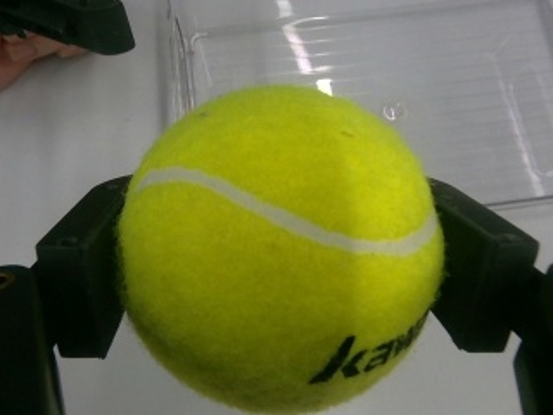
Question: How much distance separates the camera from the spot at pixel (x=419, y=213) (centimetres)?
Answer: Depth: 7.7 cm.

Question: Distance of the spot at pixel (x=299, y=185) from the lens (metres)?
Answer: The camera is 0.067 m from the spot at pixel (x=299, y=185).

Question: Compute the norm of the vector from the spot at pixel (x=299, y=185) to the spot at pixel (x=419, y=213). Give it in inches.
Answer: That's roughly 1.0 in.

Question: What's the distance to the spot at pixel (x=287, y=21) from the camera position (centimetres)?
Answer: Looks like 25.6 cm.

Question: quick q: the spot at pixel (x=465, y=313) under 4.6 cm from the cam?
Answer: nope

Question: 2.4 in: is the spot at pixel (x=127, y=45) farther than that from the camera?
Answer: yep

